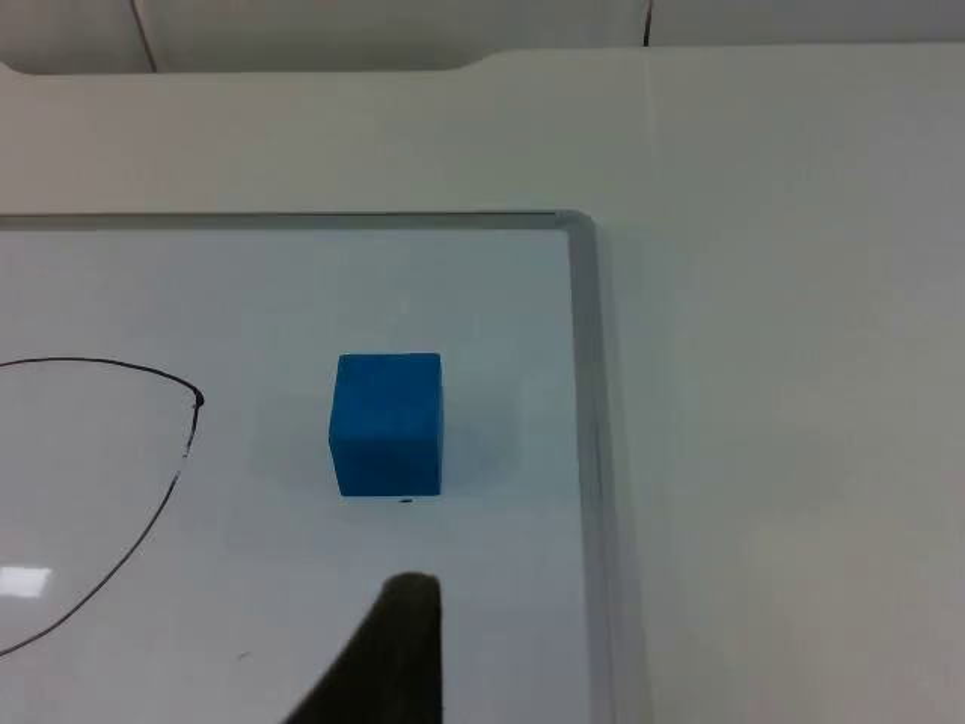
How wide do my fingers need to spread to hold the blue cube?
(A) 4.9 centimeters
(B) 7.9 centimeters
(A)
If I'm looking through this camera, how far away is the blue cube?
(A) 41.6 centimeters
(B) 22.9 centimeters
(A)
